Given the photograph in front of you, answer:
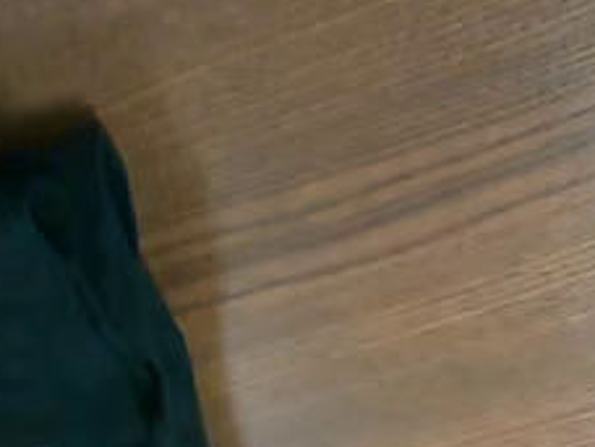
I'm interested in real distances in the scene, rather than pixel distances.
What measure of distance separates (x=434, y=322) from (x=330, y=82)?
79mm

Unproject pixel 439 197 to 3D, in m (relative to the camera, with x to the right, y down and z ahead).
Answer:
(0.041, -0.007, 0.239)

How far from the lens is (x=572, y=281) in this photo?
9.46 inches

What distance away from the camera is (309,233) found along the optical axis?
25.2 centimetres

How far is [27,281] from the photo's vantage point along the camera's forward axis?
26.8 centimetres

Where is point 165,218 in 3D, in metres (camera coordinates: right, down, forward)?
(-0.037, -0.002, 0.260)

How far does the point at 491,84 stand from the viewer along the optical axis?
0.731ft

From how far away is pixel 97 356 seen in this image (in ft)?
0.903

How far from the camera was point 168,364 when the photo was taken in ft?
0.898

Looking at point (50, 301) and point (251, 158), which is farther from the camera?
point (50, 301)

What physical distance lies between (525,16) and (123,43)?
4.29 inches

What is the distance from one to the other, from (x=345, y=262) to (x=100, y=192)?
7.2 centimetres

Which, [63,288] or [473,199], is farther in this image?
[63,288]

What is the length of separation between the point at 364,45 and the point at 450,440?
0.424ft

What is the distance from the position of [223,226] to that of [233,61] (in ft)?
0.162

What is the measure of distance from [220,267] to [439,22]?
9.9 cm

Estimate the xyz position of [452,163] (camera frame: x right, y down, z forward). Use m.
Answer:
(0.044, -0.017, 0.234)

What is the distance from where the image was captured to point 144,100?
9.69 inches

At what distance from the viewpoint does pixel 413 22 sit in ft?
0.726

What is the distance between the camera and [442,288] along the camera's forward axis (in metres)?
0.250
